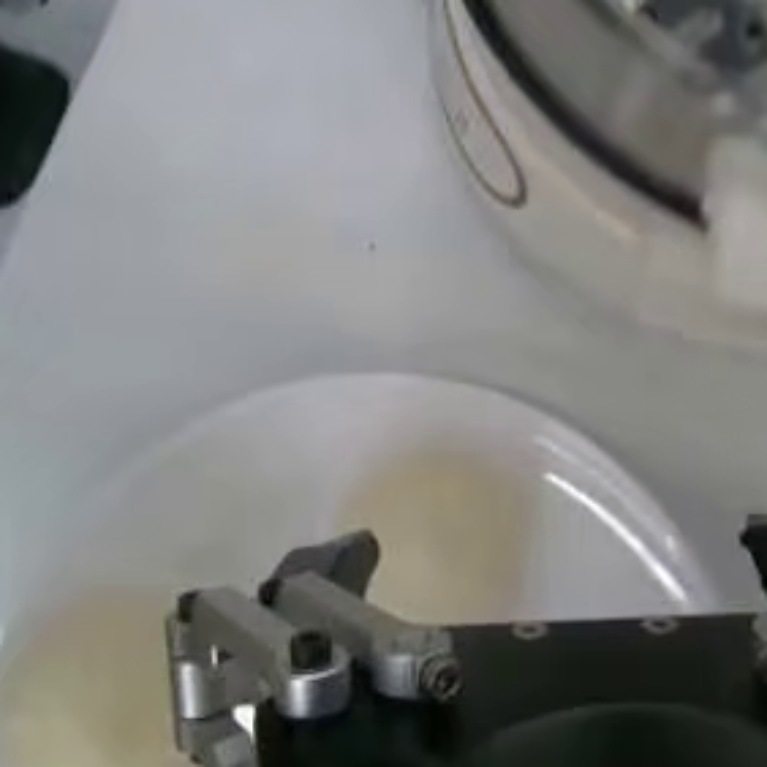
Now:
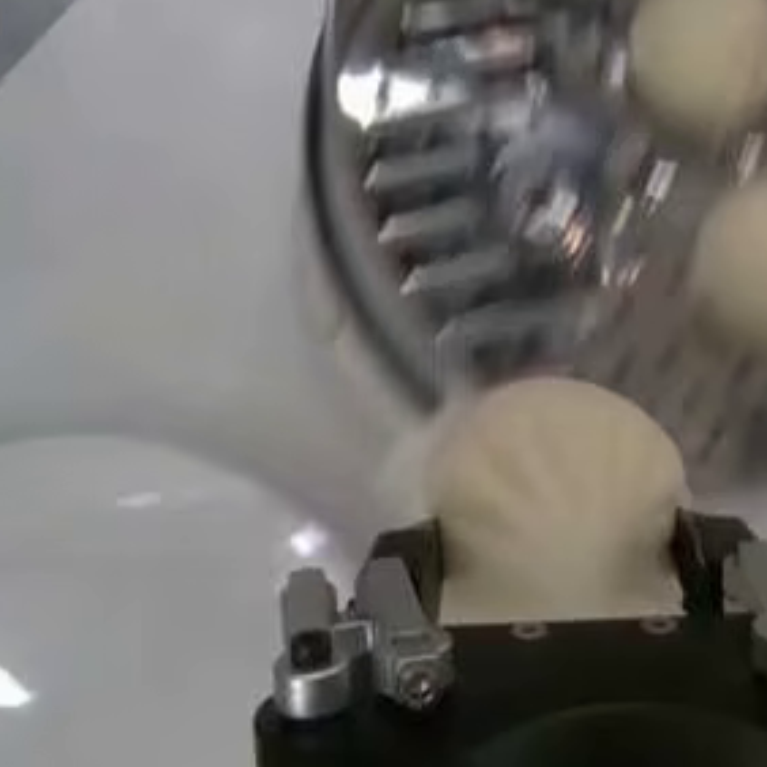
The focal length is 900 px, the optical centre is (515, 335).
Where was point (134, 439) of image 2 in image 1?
[337, 383]
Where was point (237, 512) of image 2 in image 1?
[471, 435]
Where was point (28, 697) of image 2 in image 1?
hidden
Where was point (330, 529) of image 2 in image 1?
[573, 433]
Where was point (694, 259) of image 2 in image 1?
out of view
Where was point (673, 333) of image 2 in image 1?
out of view
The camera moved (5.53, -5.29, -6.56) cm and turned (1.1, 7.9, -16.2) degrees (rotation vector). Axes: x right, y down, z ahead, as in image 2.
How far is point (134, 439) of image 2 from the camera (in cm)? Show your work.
In image 1: (337, 383)
Lens distortion: small
With the camera's turn undone = (337, 383) rotated by (-1.1, -7.9, 16.2) degrees = (196, 331)
Disparity in y = 331 - 439 = -108 px
Pixels from centre = 331 - 335 = -4 px
Depth = (focal length · move down - pixels from centre · move ahead) / disparity = (900 · (-5.29) - (-4) · (-6.56)) / (-108) = (-4761 - 26.24) / (-108) = -4787.24 / (-108) = 44.3 cm
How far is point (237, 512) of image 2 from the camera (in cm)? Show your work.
In image 1: (471, 435)
Lens distortion: small
With the camera's turn undone = (471, 435) rotated by (-1.1, -7.9, 16.2) degrees = (317, 420)
Disparity in y = 420 - 512 = -92 px
Pixels from centre = 420 - 335 = 85 px
Depth = (focal length · move down - pixels from centre · move ahead) / disparity = (900 · (-5.29) - 85 · (-6.56)) / (-92) = (-4761 - (-557.6)) / (-92) = -4203.4 / (-92) = 45.7 cm
